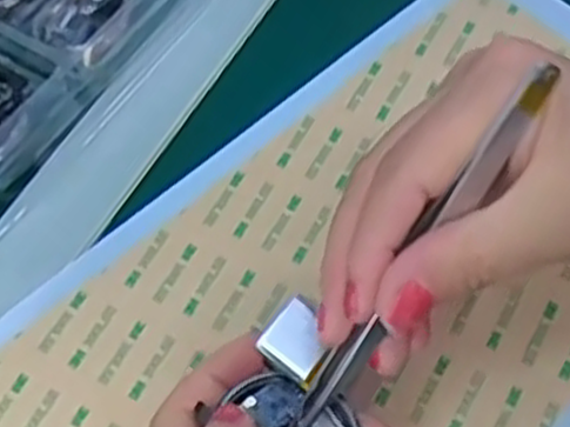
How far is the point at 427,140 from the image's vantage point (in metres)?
0.237

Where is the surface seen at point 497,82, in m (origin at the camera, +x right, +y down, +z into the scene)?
(0.055, -0.033, 0.231)

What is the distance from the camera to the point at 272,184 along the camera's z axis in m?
0.358

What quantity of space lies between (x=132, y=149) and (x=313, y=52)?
10.9cm

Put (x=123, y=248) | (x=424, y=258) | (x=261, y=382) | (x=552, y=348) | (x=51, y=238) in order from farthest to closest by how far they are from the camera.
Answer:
(x=51, y=238), (x=123, y=248), (x=552, y=348), (x=261, y=382), (x=424, y=258)

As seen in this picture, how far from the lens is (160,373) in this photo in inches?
12.82

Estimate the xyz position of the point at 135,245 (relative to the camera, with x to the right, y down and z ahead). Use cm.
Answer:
(-5.7, 1.2, 35.1)

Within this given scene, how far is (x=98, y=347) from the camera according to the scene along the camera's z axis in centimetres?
33.3

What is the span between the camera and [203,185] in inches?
14.32

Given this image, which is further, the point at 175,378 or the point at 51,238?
the point at 51,238

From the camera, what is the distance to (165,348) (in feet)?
1.084

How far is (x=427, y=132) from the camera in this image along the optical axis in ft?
0.778

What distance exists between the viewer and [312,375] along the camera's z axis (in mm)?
265

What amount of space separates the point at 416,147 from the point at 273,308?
0.379ft

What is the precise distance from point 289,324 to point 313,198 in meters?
0.093

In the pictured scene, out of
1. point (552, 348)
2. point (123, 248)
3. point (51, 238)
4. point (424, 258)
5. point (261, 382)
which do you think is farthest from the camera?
point (51, 238)

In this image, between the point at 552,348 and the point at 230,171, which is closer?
the point at 552,348

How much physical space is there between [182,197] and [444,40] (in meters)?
0.127

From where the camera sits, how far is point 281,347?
0.872ft

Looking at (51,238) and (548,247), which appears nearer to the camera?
(548,247)

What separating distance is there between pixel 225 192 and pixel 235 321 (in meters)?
0.055

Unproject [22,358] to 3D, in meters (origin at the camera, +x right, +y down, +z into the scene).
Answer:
(-0.094, 0.052, 0.333)

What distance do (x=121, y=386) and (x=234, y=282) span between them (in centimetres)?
5.4
